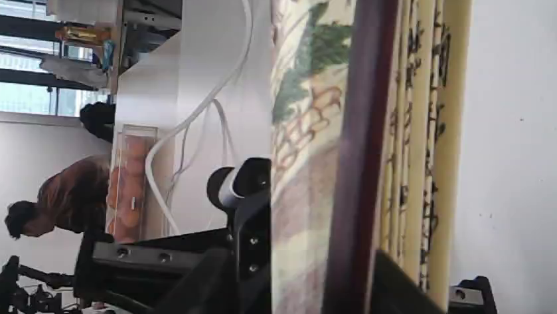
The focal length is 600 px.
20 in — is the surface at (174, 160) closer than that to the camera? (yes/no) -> No.
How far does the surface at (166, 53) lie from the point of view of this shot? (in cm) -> Approx. 123.0 cm.
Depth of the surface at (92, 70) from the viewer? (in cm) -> Approx. 312.3 cm.
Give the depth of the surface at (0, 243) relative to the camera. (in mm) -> Approx. 3237 mm.
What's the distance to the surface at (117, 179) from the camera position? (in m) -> Approx. 1.426 m.
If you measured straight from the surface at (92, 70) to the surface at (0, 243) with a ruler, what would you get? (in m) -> Approx. 1.031 m.
